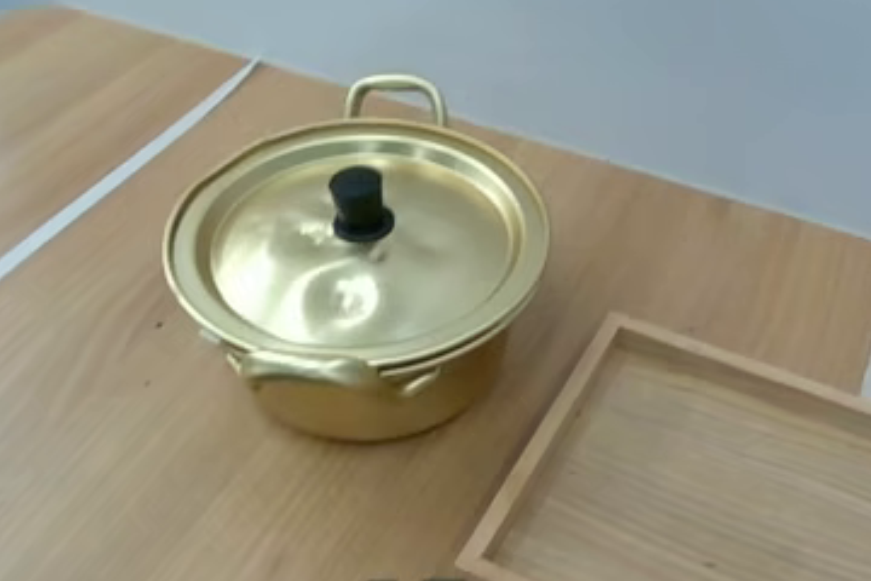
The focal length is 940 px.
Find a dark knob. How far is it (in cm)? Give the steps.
Position in the image: (364, 219)
Edges: (357, 167), (366, 241)
Size in the image = sqrt((366 - 357)**2 + (241 - 167)**2) = 75 px
Physical size ~ 3.2 cm
Depth = focal length * physical size / size in the image = 940 * 3.2 / 75 = 40.1 cm
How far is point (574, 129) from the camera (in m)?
0.581
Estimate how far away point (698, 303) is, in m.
0.499
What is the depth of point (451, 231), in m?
0.423
